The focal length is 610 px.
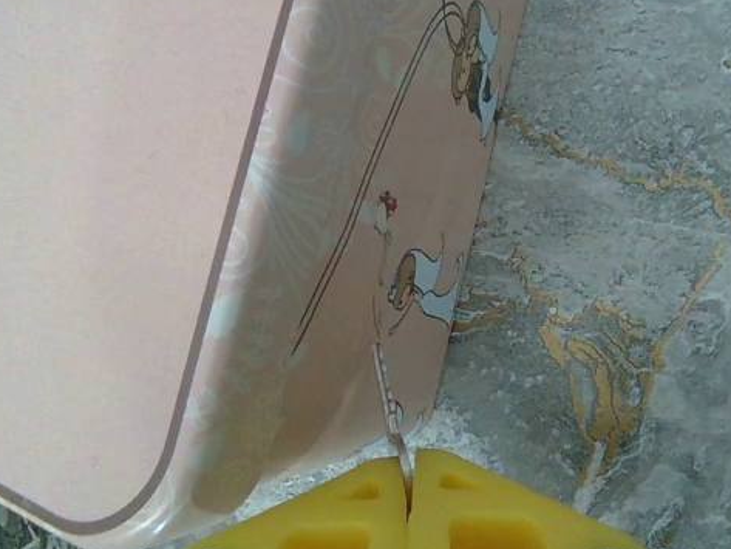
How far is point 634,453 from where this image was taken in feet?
0.41

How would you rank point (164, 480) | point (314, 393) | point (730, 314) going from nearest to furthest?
point (164, 480)
point (314, 393)
point (730, 314)

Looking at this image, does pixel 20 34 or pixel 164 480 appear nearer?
pixel 164 480

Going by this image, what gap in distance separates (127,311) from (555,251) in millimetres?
95

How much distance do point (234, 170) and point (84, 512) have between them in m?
0.04

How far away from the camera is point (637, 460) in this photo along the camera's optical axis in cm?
12.4

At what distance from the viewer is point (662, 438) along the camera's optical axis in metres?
0.12

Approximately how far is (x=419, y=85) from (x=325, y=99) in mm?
30

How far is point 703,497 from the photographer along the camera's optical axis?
0.387ft

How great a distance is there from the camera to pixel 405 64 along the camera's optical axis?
0.315 ft

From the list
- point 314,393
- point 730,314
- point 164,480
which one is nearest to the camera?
point 164,480

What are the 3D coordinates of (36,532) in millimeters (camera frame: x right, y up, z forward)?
(-103, -81, 196)

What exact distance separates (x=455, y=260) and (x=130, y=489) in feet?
0.28

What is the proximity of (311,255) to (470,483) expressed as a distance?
0.123 ft

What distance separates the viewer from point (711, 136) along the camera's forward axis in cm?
12.5

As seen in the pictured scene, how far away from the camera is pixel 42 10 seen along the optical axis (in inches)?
3.73

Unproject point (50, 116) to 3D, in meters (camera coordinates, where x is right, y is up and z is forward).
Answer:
(-0.046, 0.023, 0.090)

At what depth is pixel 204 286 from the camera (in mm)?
73

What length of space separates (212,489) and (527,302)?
8.7 cm

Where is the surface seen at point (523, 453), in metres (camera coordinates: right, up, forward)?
(0.035, -0.040, 0.134)

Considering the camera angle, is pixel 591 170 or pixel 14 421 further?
pixel 591 170

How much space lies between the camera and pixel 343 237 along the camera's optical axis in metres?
0.09

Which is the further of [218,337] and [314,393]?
[314,393]
